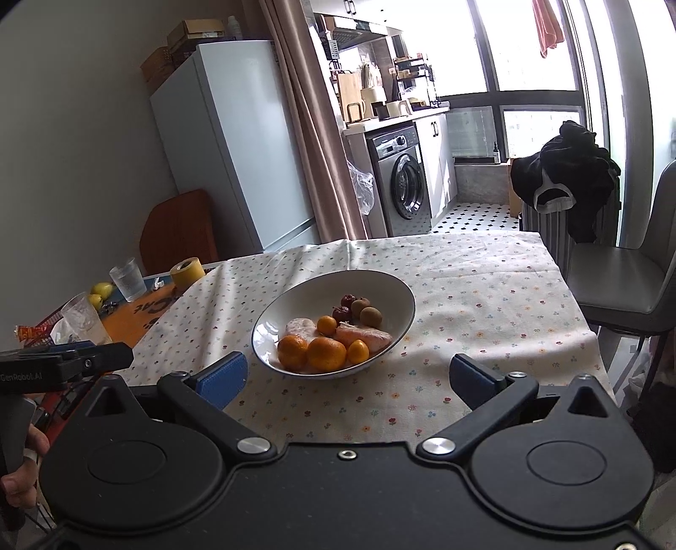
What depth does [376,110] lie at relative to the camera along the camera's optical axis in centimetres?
199.3

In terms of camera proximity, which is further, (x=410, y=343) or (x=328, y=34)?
(x=328, y=34)

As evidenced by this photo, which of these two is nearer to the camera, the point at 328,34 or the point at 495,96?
the point at 328,34

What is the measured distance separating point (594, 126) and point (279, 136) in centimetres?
229.9

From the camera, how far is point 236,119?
1008mm

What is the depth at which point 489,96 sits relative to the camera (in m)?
2.161

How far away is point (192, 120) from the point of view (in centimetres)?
102.6

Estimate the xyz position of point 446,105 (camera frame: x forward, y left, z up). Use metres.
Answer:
(2.376, -0.881, 1.525)

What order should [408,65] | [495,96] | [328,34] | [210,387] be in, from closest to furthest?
[210,387] < [328,34] < [495,96] < [408,65]

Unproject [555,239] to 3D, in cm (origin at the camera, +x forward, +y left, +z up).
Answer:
(106.0, -84.1, 16.0)

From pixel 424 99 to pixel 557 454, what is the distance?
2.843m

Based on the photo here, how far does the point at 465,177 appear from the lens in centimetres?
262.6

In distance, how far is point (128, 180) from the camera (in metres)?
1.143

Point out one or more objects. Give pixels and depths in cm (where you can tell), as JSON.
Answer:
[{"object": "white bowl", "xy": [389, 292], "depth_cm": 41.2}, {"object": "flowered tablecloth", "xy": [473, 296], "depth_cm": 39.7}, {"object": "grey chair", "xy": [625, 275]}]

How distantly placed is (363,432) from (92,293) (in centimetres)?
93.4

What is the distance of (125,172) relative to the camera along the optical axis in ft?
3.679

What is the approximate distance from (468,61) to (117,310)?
295.1cm

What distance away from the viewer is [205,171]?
1.136m
